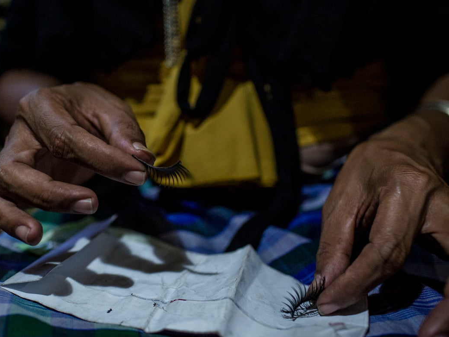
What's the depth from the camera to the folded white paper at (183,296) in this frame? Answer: 0.267 meters
